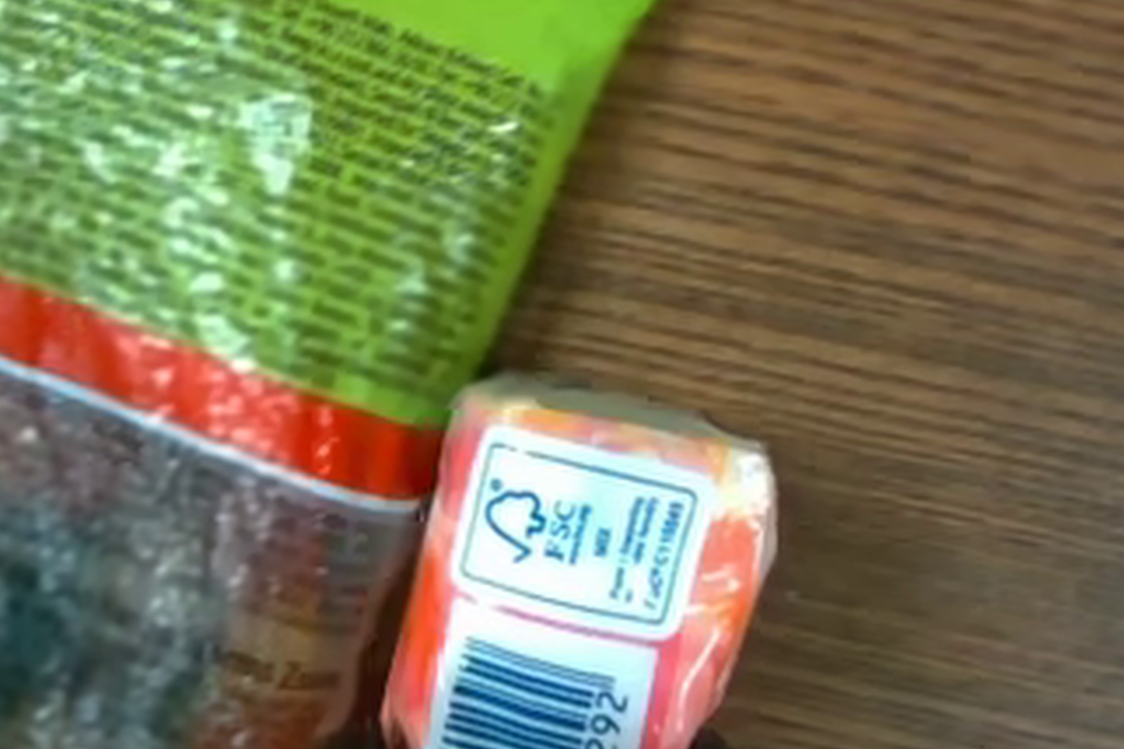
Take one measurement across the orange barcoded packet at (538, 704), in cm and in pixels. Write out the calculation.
Actual size ≈ 2.3 cm
Endpoints: (390, 669), (690, 740)
Size in the image = √((690 − 390)² + (740 − 669)²) = 308 px
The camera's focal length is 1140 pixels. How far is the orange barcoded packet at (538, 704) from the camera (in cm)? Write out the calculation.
Depth = focal length × actual size ÷ size in the image = 1140 × 2.3 ÷ 308 = 8.5 cm
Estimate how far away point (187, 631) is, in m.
0.125
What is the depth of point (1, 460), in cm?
12.6
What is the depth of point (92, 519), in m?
0.125
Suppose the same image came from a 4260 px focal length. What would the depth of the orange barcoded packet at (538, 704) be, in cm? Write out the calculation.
Depth = focal length × actual size ÷ size in the image = 4260 × 2.3 ÷ 308 = 31.8 cm
